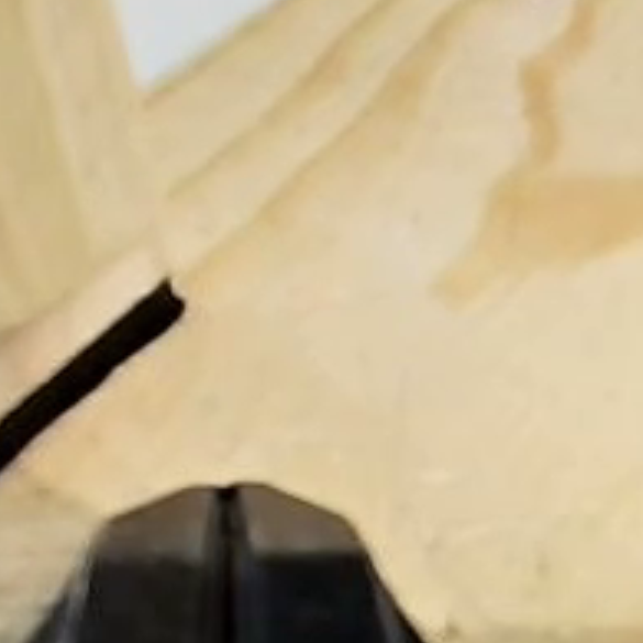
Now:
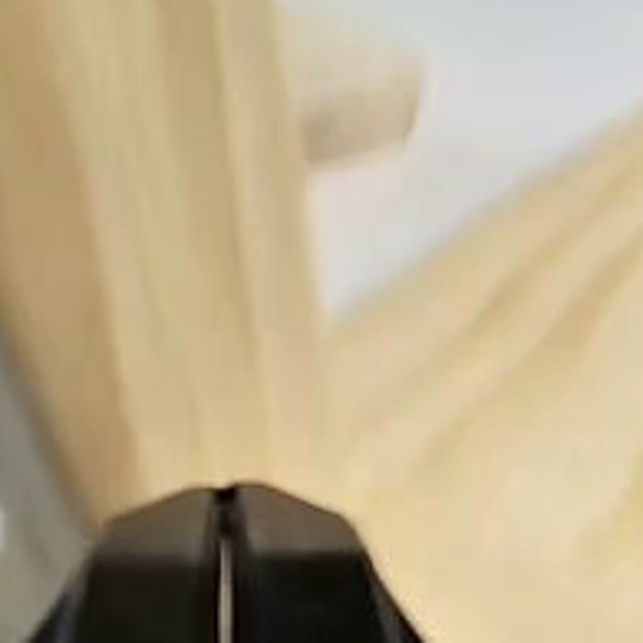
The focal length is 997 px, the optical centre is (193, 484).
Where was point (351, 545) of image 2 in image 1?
on the gripper
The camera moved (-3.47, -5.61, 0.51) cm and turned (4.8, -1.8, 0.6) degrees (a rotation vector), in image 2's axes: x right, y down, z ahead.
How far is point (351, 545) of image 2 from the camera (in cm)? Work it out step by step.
Match in image 1: it moves with the camera, so can't triangulate
Depth ~ 8.1 cm
